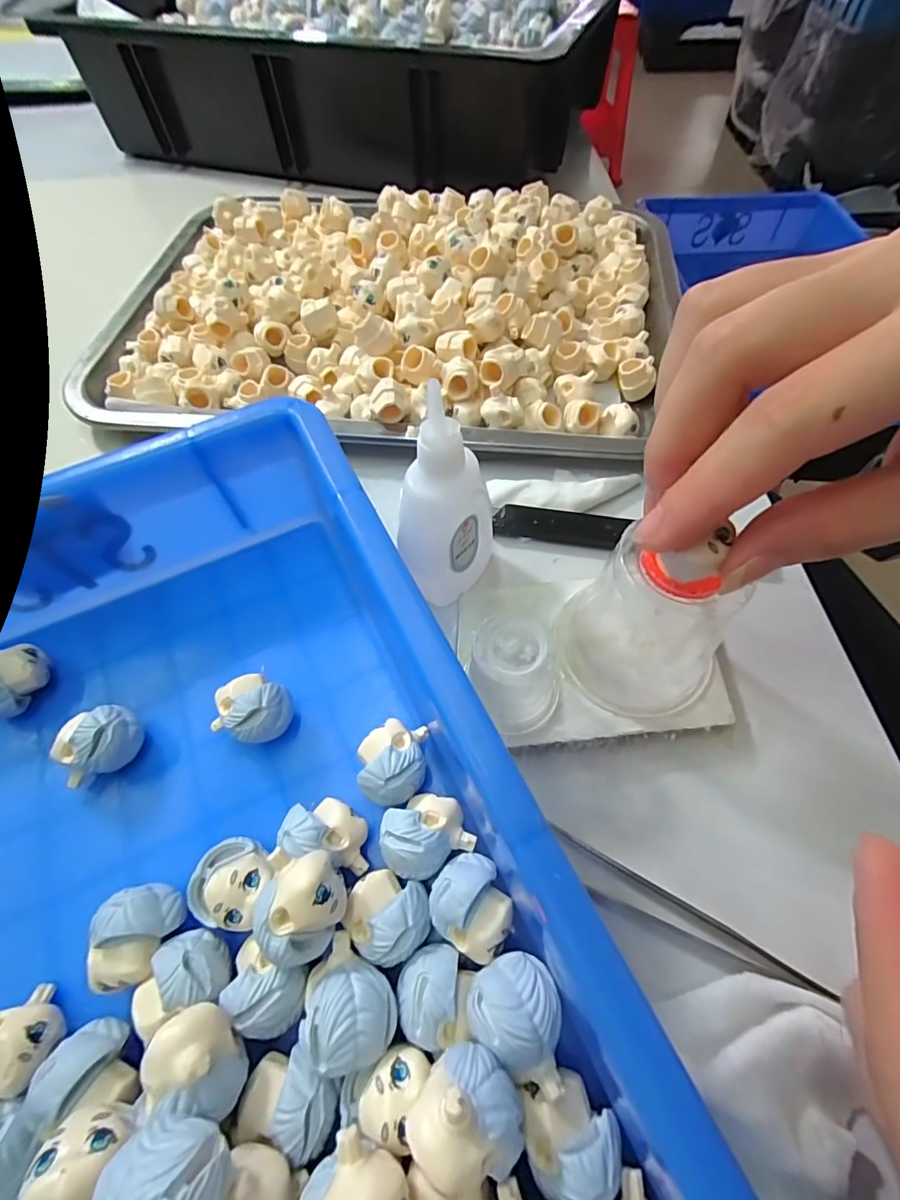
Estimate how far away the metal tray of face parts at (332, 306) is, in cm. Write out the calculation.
Endpoints: (126, 298), (668, 329)
Actual span ≈ 33.8 cm
Apparent span = sqrt((668 - 126)^2 + (329 - 298)^2) = 543 px
Focal length ≈ 500 px
Distance = focal length * actual span / apparent span = 500 * 33.8 / 543 = 31.1 cm
